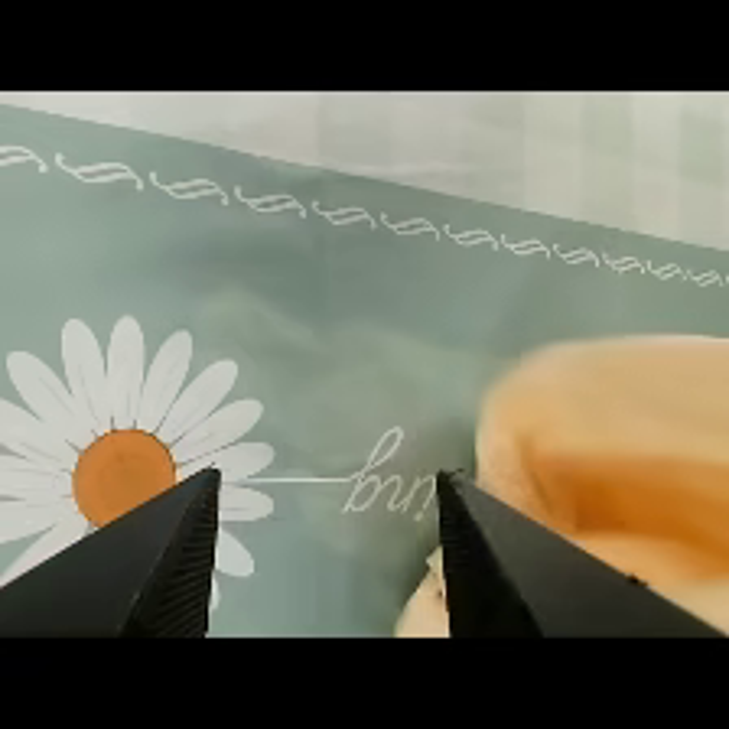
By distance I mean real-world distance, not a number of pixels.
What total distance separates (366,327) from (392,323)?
1.4 cm

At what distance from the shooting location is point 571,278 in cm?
40.6

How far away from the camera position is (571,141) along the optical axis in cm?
40.9

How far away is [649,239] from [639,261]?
16 millimetres

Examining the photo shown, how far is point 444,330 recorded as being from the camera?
0.363 m

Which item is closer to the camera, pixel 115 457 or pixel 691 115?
pixel 115 457

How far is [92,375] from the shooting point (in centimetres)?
28.3

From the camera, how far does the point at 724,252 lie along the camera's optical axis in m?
0.468

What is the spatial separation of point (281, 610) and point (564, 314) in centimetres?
20.7

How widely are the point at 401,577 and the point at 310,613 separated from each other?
0.151ft

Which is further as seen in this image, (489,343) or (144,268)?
(489,343)

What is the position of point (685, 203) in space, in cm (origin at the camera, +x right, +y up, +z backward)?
(20.0, 10.1, -45.2)

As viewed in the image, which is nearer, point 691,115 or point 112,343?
point 112,343

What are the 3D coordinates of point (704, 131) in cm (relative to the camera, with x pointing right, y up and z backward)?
(21.6, 14.6, -46.3)

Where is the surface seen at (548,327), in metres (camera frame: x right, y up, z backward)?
(0.106, 0.025, -0.396)

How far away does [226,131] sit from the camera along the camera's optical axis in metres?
0.314

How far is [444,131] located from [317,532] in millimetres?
194

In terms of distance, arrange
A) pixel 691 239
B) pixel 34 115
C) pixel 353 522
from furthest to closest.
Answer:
1. pixel 691 239
2. pixel 353 522
3. pixel 34 115

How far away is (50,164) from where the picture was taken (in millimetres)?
280

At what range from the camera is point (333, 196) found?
13.28 inches

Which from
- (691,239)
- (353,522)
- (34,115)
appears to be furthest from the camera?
(691,239)

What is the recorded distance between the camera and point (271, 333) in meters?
0.320

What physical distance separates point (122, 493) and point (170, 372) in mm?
48
